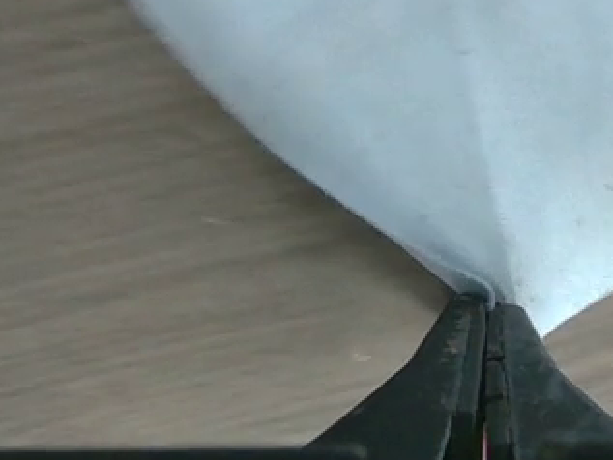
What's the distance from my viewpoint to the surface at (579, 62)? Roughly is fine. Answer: About 0.12 meters.
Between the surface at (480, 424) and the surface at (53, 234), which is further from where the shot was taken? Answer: The surface at (53, 234).
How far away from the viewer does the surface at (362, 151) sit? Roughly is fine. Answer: Around 0.13 meters.
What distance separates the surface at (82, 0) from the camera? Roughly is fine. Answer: It's roughly 0.11 meters from the lens.
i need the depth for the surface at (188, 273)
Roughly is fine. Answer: Maybe 0.14 meters.
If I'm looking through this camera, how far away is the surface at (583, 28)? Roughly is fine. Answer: It's 0.12 meters away.
